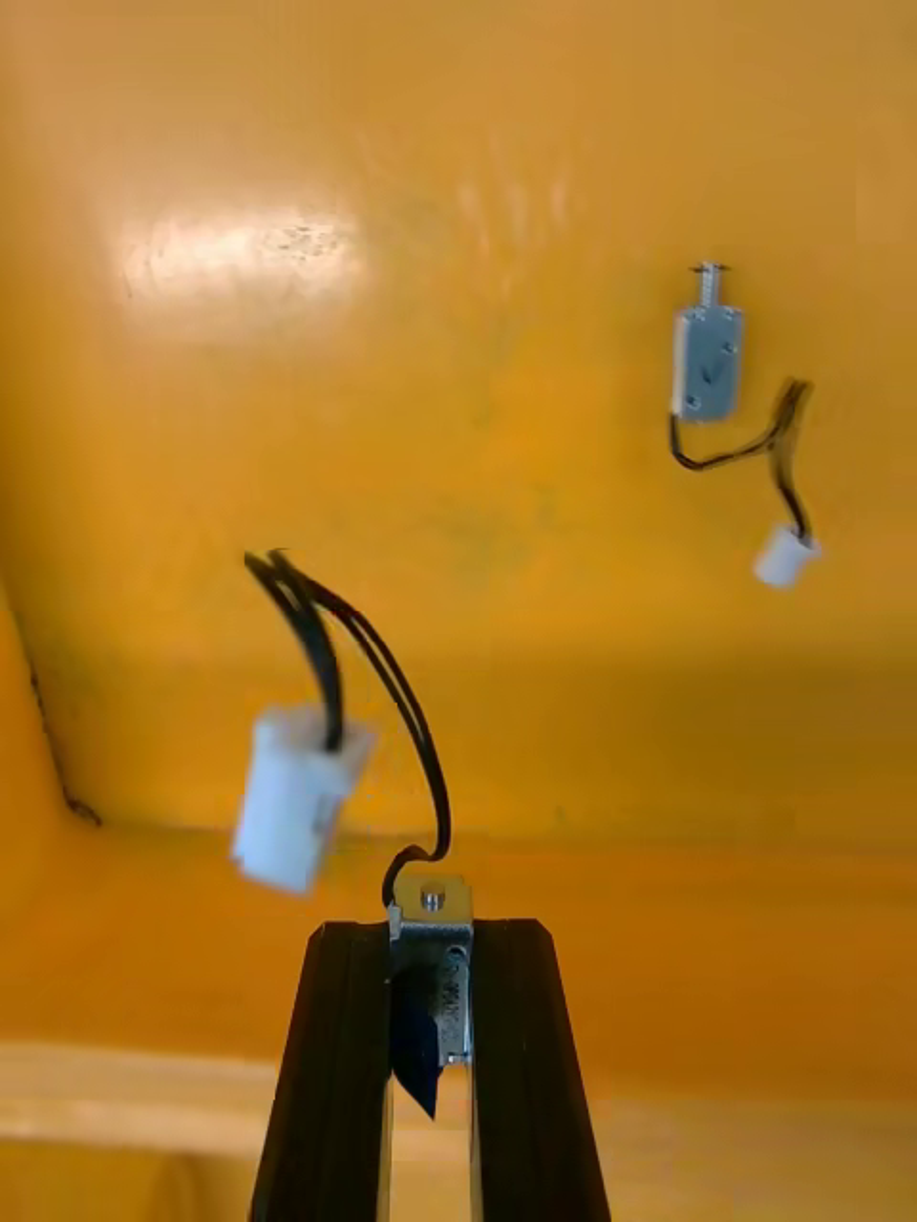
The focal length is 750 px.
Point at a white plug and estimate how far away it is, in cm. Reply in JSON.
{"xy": [782, 562], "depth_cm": 16.5}
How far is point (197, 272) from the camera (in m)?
0.158
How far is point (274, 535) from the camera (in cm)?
17.8
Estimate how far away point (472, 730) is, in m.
0.191
